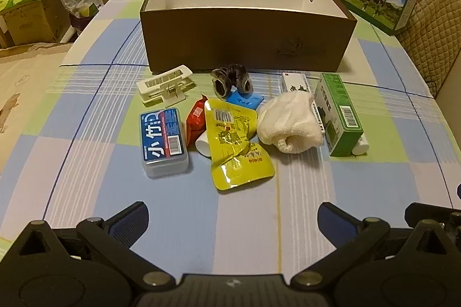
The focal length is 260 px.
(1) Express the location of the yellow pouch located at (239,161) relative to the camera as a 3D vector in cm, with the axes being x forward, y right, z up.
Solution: 30.7, 0.7, -2.3
